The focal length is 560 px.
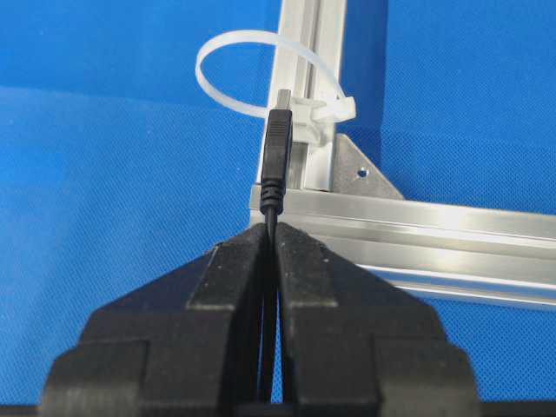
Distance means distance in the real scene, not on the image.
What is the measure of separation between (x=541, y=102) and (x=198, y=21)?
0.172 meters

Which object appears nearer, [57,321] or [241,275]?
[241,275]

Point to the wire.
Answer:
(275,156)

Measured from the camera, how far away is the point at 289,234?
0.136 metres

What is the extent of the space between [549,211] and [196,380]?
0.714ft

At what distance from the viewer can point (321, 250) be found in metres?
0.118

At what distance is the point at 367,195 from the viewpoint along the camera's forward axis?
0.220m

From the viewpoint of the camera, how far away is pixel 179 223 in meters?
0.242

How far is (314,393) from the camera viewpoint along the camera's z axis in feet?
0.215

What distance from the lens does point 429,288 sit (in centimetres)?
21.7

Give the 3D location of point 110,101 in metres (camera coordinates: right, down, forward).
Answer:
(-0.078, -0.055, 0.268)

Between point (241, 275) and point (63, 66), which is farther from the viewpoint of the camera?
point (63, 66)

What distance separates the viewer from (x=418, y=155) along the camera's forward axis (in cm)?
25.5

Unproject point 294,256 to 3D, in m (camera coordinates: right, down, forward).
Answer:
(0.004, 0.008, 0.112)

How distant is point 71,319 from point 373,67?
179mm

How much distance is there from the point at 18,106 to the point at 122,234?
87 mm

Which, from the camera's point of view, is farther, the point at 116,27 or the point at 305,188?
the point at 116,27

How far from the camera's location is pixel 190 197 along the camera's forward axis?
0.247m
